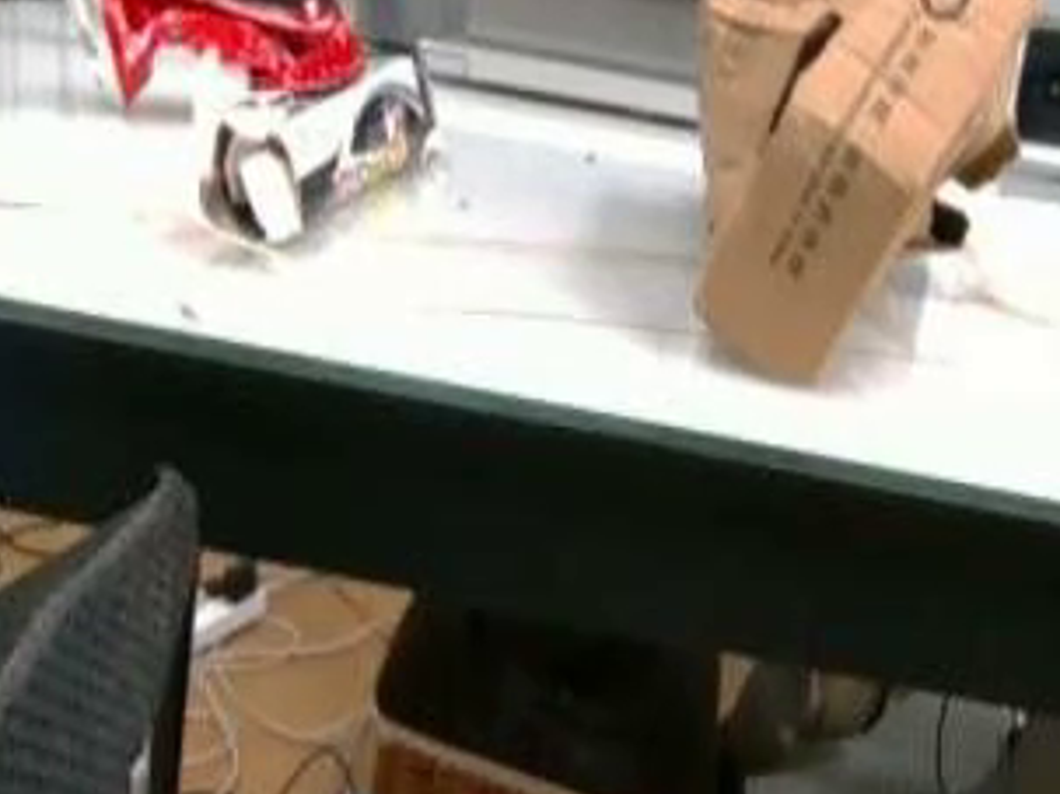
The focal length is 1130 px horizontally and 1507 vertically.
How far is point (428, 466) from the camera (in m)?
0.271
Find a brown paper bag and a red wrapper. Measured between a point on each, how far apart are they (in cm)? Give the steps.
Brown paper bag: at (865, 43), depth ~ 28.3 cm
Red wrapper: at (134, 8), depth ~ 46.7 cm
Gap in the image plane ~ 26.2 cm
Depth gap = 46.7 - 28.3 = 18.4 cm
Distance = sqrt(gap in the image plane**2 + depth gap**2) = sqrt(26.2**2 + 18.4**2) = 32.0 cm
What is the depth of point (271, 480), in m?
0.279
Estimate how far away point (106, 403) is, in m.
0.274
